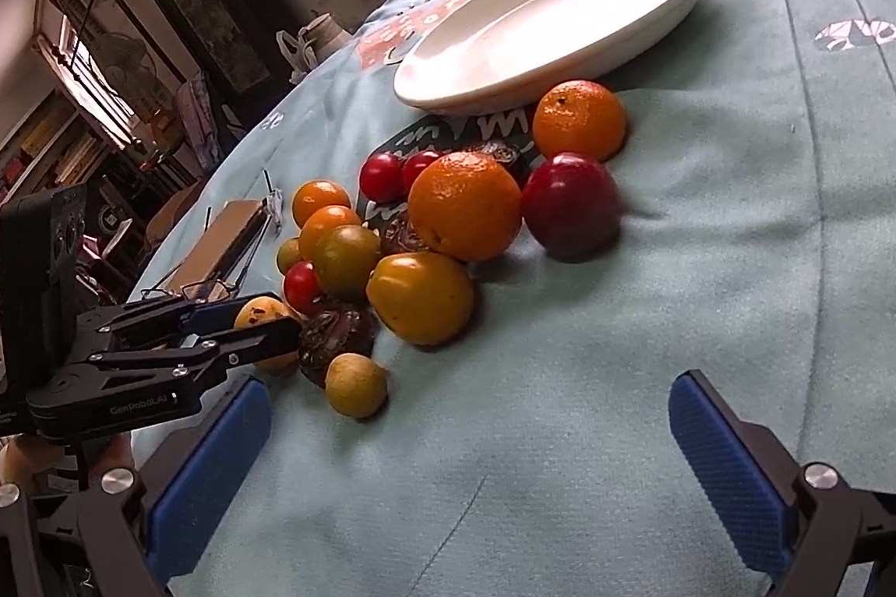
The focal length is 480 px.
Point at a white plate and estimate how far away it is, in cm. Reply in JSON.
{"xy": [584, 10], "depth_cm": 33.2}
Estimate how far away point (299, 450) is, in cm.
18.6
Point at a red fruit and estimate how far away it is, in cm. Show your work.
Pixel: (571, 200)
Edge pixels: (547, 161), (596, 250)
Span in pixels = √((596 - 547)² + (250 - 161)²) = 102 px
Real span ≈ 3.9 cm
Distance from the camera = focal length × real span / span in pixels = 480 × 3.9 / 102 = 18.4 cm
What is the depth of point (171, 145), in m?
2.45
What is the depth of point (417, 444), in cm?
15.8
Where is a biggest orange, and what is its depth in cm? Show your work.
Pixel: (463, 204)
Edge pixels: (426, 167), (506, 247)
Span in pixels = √((506 - 426)² + (247 - 167)²) = 113 px
Real span ≈ 4.5 cm
Distance from the camera = focal length × real span / span in pixels = 480 × 4.5 / 113 = 19.1 cm
